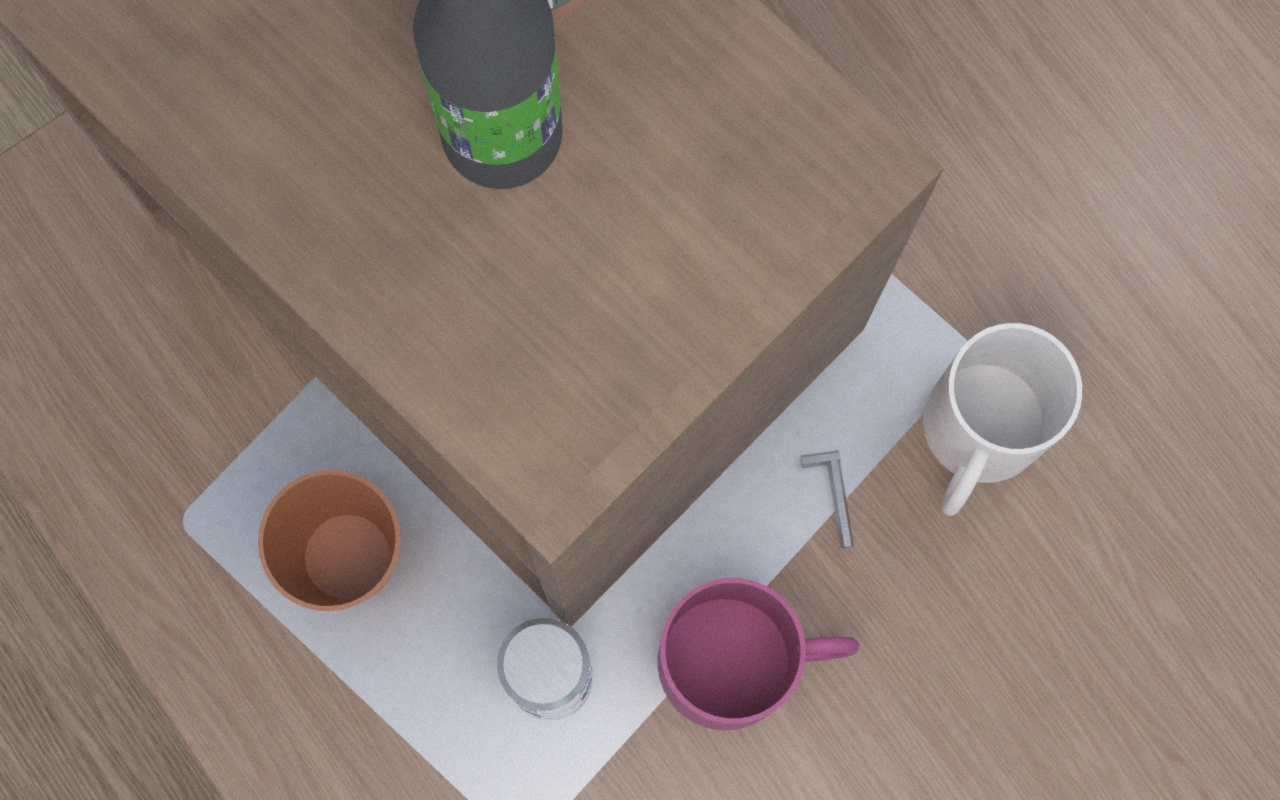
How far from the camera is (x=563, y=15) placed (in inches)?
41.00

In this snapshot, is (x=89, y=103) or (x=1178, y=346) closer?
(x=89, y=103)

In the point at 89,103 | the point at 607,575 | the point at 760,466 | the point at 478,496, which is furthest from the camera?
the point at 760,466

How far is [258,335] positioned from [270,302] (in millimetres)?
191

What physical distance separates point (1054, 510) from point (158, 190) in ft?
1.952

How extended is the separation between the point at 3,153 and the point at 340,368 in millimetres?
364

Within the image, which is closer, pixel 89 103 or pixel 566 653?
pixel 89 103

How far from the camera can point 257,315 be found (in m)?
1.356

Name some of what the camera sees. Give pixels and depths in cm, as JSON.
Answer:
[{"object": "hex key", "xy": [836, 490], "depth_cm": 134.7}, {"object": "cup", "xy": [329, 540], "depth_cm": 134.2}]

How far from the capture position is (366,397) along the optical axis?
1176mm

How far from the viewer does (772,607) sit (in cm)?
128.3

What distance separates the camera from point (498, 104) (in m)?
0.906

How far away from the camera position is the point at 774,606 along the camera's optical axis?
4.175 ft

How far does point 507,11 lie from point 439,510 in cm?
55.1

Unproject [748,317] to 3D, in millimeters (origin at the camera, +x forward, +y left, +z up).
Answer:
(1015, -52, 40)

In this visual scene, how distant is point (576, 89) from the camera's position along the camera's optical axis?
40.82 inches

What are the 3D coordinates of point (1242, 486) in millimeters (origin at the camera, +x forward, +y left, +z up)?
(1358, -389, -56)

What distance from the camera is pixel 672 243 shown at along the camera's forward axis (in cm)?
102.2
